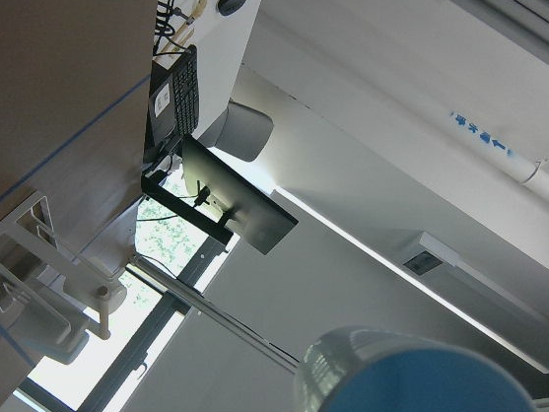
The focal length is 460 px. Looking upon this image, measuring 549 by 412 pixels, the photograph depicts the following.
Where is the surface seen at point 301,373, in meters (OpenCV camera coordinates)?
(0.014, 0.087, 0.240)

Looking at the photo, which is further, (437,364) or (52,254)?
(52,254)

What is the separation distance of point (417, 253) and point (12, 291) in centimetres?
226.6

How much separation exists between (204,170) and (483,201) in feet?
5.915

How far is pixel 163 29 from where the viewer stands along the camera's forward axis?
0.754m

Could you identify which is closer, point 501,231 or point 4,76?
point 4,76

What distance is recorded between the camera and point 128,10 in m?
0.568

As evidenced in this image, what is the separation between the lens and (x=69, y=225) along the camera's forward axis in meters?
0.818

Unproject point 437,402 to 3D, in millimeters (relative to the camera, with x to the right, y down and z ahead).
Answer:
(79, 96, 225)

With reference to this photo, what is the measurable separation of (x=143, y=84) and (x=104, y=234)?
430 millimetres

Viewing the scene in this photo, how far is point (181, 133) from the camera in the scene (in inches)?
54.96

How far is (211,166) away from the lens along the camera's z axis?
1028 mm

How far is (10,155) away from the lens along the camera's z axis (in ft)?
1.755

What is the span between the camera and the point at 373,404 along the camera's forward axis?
233mm

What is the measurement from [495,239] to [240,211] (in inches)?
67.60

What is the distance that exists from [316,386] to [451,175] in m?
2.388

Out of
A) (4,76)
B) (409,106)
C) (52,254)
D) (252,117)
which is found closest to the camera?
(4,76)

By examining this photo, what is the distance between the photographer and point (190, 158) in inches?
42.01

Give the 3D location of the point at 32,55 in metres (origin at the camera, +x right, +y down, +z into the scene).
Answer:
(-0.249, -0.154, 0.463)

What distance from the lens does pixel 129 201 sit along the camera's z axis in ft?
3.412

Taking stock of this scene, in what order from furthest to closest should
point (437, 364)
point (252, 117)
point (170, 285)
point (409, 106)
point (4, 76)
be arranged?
point (409, 106) > point (252, 117) > point (170, 285) > point (4, 76) > point (437, 364)

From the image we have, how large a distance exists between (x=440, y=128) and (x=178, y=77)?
1.765 metres

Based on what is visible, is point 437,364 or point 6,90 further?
point 6,90
